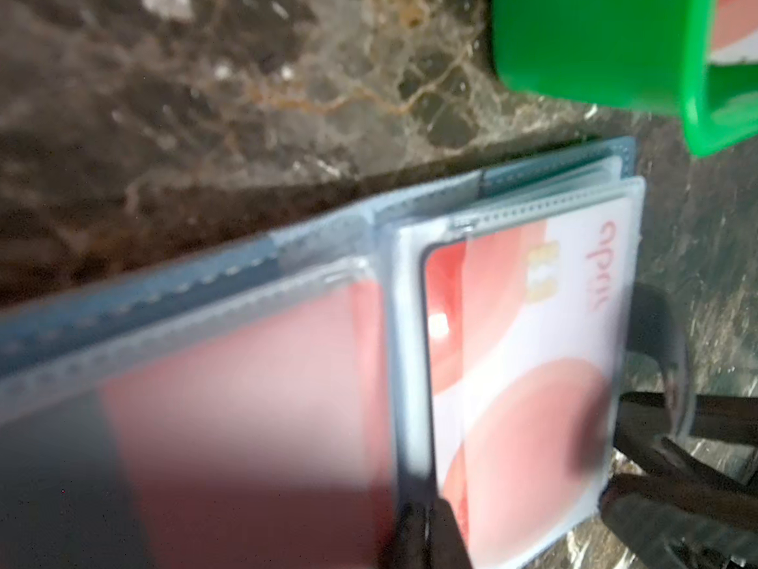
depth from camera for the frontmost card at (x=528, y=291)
Roughly 8.5 cm
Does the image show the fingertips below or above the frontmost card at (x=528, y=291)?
Below
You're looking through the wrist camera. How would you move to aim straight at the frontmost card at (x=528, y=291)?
Right: 2.0 cm, up: 4.7 cm
